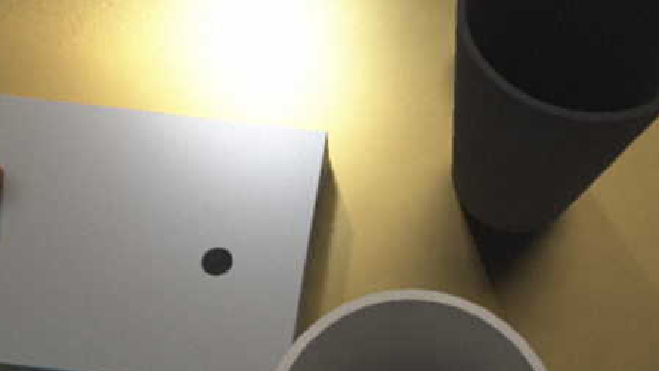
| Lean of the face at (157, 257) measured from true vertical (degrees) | 90 degrees |
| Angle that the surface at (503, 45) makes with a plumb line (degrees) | 7 degrees |
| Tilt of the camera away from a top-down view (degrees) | 29 degrees |
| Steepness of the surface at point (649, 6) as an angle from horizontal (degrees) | 83 degrees |
